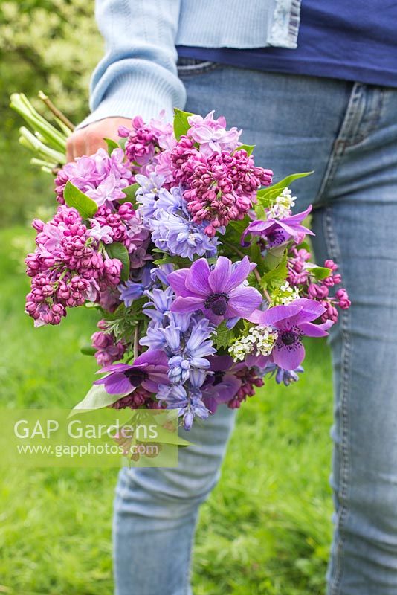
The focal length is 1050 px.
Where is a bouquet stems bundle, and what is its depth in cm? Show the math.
Location: (178, 265)
Opposite edges: (18, 95), (288, 384)
Size in the image = √((288 − 18)² + (384 − 95)²) = 396 px
True size ≈ 34.4 cm
Depth = focal length × true size ÷ size in the image = 1050 × 34.4 ÷ 396 = 91.2 cm
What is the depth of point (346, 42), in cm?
108.6
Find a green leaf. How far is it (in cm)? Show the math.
Location: (278, 188)
Opposite edges: (258, 201), (312, 171)
Size in the image = √((312 − 258)² + (201 − 171)²) = 62 px
True size ≈ 5.5 cm
Depth = focal length × true size ÷ size in the image = 1050 × 5.5 ÷ 62 = 93.1 cm
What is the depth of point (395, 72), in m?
1.091
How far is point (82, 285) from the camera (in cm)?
87.2
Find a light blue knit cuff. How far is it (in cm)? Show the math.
Location: (137, 96)
Opposite edges: (77, 126), (183, 86)
Size in the image = √((183 − 77)² + (126 − 86)²) = 113 px
True size ≈ 11.5 cm
Depth = focal length × true size ÷ size in the image = 1050 × 11.5 ÷ 113 = 106.9 cm
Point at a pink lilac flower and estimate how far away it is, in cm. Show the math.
Location: (65, 268)
Opposite edges: (52, 323), (77, 213)
Size in the image = √((77 − 52)² + (323 − 213)²) = 113 px
True size ≈ 9.5 cm
Depth = focal length × true size ÷ size in the image = 1050 × 9.5 ÷ 113 = 88.3 cm
